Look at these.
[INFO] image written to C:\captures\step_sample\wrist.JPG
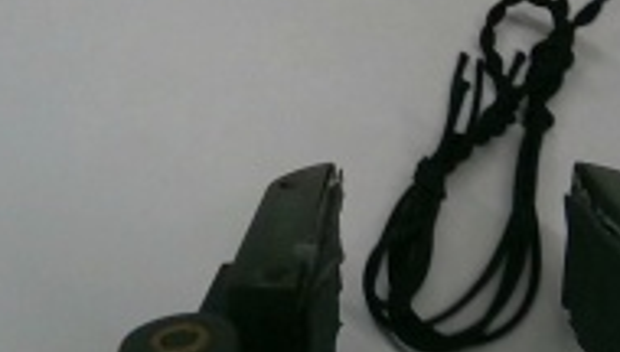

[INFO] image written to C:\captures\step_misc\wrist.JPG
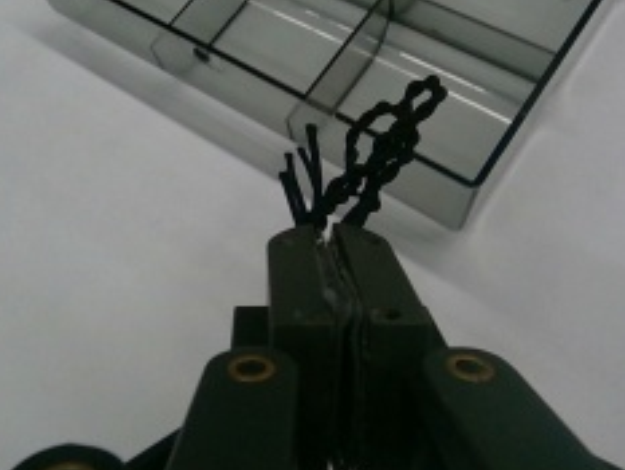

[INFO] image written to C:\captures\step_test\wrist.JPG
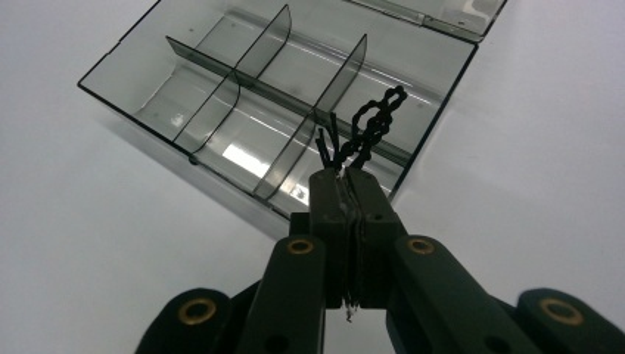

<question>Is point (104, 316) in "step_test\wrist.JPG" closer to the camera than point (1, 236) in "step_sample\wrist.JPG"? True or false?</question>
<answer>False</answer>
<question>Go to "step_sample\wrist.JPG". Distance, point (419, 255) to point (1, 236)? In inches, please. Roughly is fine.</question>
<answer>About 3 inches</answer>
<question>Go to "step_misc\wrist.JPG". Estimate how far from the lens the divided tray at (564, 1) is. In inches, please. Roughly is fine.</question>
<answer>About 8 inches</answer>
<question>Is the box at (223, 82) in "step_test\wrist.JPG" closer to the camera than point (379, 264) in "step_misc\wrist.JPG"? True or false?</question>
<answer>False</answer>
